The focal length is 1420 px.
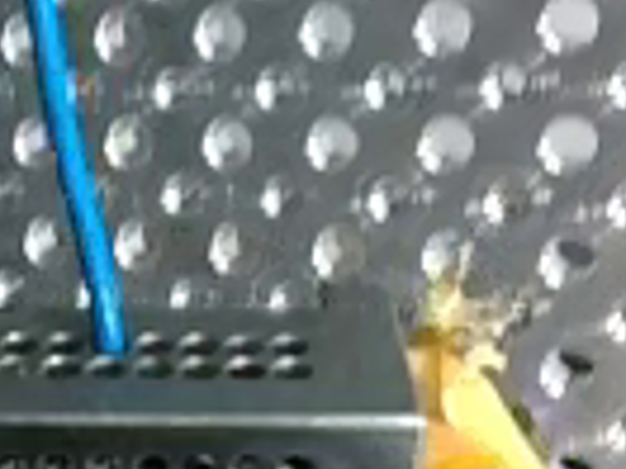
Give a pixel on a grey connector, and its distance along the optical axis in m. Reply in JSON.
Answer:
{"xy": [139, 433], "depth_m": 0.107}

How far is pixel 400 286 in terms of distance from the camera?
256 millimetres

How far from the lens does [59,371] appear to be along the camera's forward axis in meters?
0.113

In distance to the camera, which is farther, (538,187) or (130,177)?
(130,177)

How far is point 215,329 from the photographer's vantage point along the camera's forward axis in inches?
4.70

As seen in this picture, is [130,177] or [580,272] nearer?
[580,272]

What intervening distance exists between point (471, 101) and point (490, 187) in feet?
0.048

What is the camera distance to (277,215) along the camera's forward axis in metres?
0.259

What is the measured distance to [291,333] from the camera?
0.387 feet

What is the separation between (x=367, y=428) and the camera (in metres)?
0.109

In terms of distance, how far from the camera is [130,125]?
26.4cm

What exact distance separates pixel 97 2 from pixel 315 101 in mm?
45

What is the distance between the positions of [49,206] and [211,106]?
0.040 m

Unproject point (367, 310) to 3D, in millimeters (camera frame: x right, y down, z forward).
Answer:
(5, 6, 122)

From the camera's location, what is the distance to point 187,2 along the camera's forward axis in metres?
0.254

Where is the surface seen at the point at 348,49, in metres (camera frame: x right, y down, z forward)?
(0.006, -0.031, 0.247)

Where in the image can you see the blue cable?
(49, 54)

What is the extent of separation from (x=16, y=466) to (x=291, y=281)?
0.156 metres
